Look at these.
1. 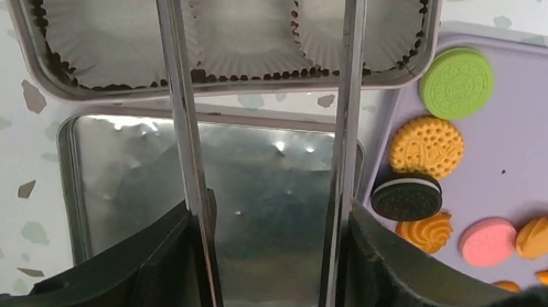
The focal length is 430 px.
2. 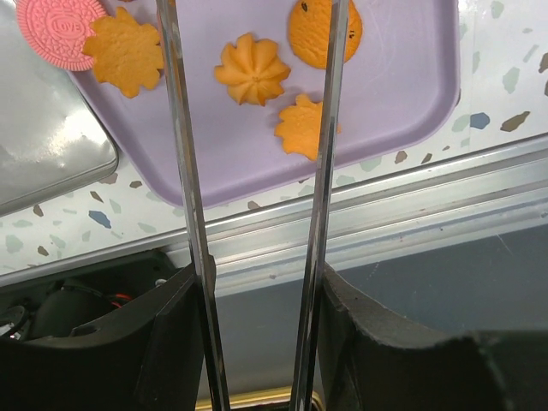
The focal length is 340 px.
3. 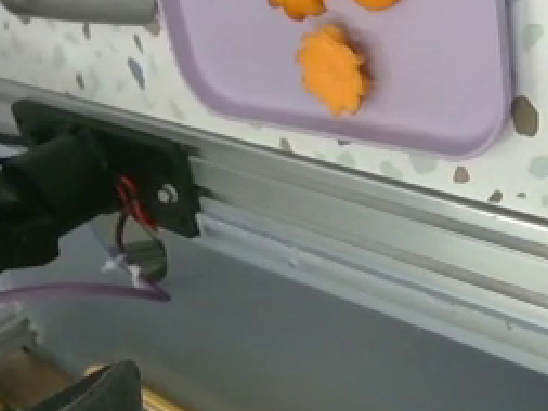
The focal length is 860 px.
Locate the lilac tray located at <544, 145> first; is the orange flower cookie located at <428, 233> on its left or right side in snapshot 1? left
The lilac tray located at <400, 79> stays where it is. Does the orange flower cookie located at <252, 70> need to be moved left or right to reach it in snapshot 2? right
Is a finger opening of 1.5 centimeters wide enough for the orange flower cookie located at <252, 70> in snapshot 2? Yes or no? no
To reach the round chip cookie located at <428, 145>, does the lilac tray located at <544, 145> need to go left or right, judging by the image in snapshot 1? left
